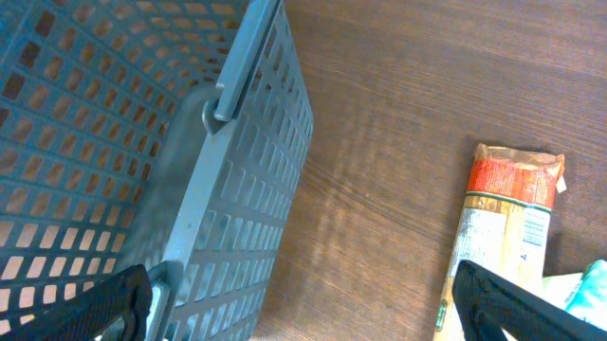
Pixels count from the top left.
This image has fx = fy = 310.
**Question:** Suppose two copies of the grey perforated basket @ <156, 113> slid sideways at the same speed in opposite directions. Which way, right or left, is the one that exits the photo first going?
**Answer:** left

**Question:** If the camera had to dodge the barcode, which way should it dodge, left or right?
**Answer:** left

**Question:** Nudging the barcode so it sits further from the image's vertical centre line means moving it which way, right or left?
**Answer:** right

